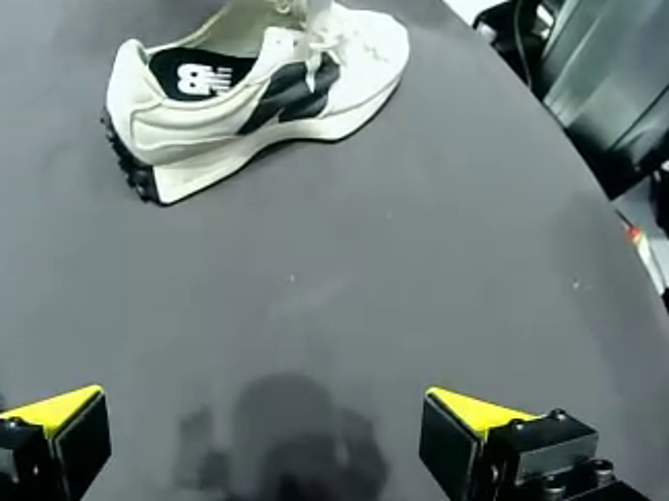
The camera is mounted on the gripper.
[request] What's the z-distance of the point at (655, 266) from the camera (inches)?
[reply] approximately 26.3in
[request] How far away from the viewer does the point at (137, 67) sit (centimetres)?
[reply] approximately 22.8cm
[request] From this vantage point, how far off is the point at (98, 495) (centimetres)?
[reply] approximately 22.5cm
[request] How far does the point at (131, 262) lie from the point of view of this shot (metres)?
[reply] approximately 0.296m
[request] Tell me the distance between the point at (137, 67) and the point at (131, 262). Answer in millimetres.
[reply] approximately 142mm
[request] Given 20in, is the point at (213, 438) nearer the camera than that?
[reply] yes
